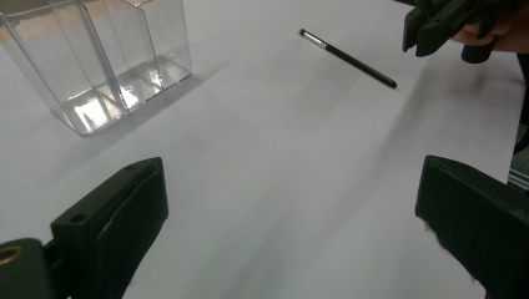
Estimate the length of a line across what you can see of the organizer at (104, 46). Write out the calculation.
Real size ≈ 13.5 cm
Opposite edges: (33, 67), (190, 67)
Apparent size = 190 - 33 = 157 px
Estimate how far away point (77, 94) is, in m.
0.20
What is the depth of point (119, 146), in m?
0.22
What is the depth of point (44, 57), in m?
0.17
